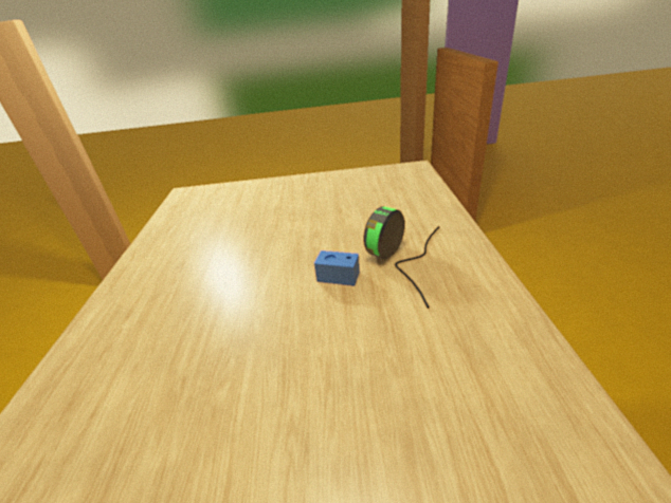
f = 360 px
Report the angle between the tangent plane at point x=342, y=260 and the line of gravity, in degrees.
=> ~89 degrees
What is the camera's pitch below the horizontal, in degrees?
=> ~34 degrees
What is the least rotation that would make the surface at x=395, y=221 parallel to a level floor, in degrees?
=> ~89 degrees
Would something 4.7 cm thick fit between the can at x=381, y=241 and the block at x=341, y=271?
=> no
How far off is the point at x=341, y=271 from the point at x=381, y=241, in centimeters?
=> ~7.9 cm
